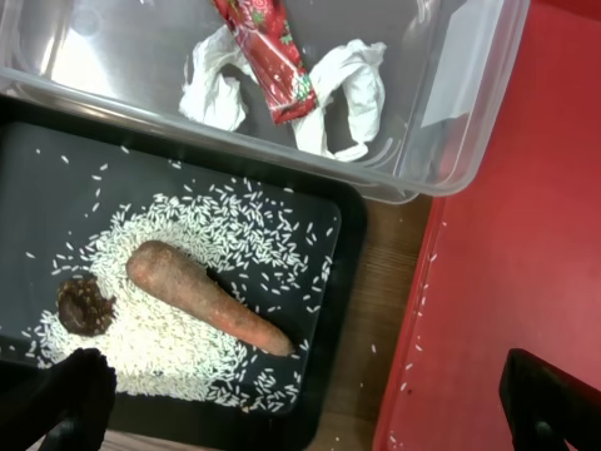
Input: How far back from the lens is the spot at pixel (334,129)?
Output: 29.2 cm
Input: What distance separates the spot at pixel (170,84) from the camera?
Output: 28.7 cm
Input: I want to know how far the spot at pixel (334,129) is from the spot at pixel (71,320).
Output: 21.8 cm
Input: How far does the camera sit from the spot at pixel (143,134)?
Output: 26.5 cm
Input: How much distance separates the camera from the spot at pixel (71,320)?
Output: 26.3 cm
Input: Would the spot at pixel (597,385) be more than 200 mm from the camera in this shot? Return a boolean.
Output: true
